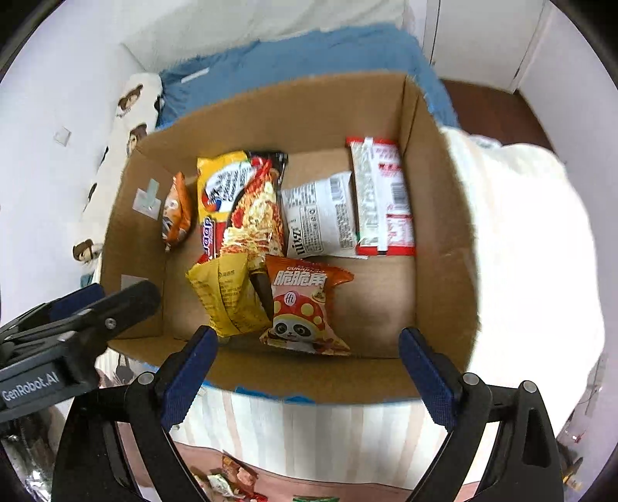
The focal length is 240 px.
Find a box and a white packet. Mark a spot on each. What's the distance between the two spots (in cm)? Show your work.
Box: pixel (305, 117), depth ~ 21.9 cm
White packet: pixel (318, 209), depth ~ 23.4 cm
Difference in the image plane ~ 10.2 cm
Depth difference = 23.4 - 21.9 = 1.5 cm
Total distance = sqrt(difference in the image plane**2 + depth difference**2) = sqrt(10.2**2 + 1.5**2) = 10.3 cm
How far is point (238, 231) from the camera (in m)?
0.239
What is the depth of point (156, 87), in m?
0.802
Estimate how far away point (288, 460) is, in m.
0.222
